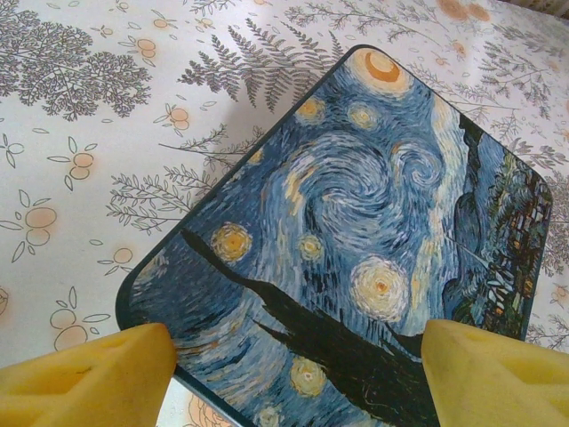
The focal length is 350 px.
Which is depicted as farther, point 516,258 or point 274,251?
point 516,258

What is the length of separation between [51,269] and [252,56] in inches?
7.56

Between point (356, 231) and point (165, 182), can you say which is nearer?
point (356, 231)

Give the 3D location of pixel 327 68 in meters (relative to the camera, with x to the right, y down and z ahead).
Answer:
(0.032, -0.117, 0.276)

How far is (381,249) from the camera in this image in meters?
0.13

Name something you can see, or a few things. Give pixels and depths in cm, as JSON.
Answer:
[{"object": "blue swirly-painted tin", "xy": [356, 222], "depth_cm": 13.1}]

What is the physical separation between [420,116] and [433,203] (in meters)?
0.05

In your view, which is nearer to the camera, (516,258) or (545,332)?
(516,258)

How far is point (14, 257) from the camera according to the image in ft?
0.52

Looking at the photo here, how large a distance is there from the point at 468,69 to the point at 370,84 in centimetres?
23.8

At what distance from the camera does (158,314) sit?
98 millimetres

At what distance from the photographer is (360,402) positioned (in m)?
0.10

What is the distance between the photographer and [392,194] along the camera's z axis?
0.464 ft

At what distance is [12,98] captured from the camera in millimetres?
188

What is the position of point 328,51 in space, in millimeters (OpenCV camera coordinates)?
(34, -135, 285)

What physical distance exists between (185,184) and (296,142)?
88 millimetres

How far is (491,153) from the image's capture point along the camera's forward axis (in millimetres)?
172

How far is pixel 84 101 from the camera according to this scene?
200 millimetres
